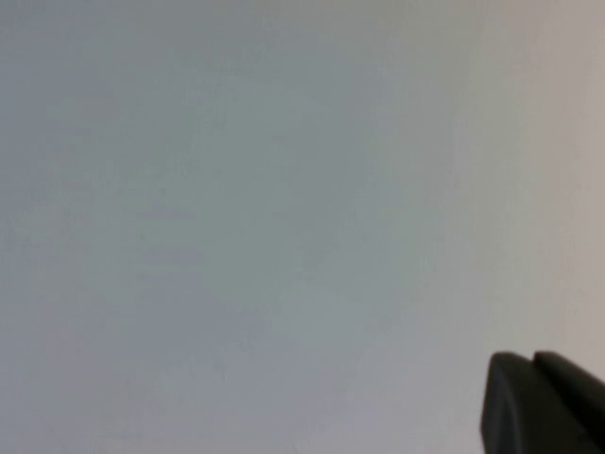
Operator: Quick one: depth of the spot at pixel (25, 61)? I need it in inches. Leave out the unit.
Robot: 15.7
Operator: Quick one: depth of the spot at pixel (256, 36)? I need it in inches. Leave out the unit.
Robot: 16.4
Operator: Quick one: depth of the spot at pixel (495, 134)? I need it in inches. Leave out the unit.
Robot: 17.8
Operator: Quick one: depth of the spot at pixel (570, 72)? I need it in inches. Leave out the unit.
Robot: 17.6
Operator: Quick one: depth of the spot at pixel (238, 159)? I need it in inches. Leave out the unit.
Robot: 17.0
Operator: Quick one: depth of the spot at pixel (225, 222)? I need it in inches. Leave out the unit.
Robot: 17.3
